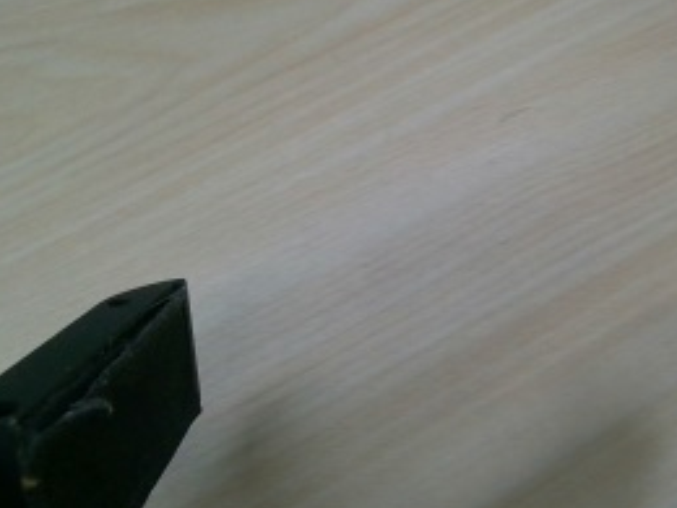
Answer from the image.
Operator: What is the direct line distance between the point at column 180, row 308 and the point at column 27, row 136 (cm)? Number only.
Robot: 8.8
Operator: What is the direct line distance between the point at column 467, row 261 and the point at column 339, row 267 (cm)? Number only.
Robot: 2.8
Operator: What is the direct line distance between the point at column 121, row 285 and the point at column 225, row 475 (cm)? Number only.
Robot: 4.7
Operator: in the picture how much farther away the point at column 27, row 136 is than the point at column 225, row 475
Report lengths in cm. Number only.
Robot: 3.8
